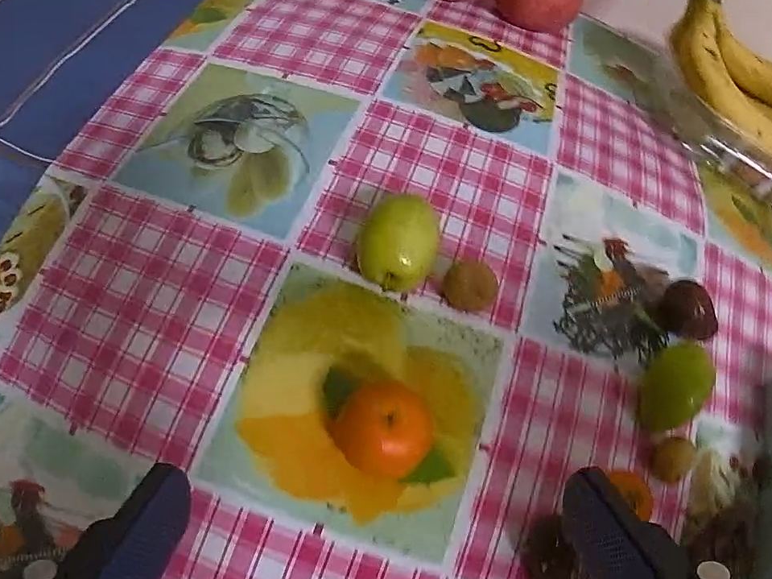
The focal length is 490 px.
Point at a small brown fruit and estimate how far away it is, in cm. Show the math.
Location: (470, 286)
Edge pixels: (443, 282), (497, 289)
Apparent size = √((497 - 443)² + (289 - 282)²) = 54 px
True size ≈ 2.6 cm
Depth = focal length · true size / apparent size = 490 · 2.6 / 54 = 23.6 cm
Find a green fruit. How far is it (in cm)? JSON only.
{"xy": [676, 387], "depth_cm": 21.1}
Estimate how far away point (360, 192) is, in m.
0.261
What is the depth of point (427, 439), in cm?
19.3
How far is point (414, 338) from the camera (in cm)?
23.3
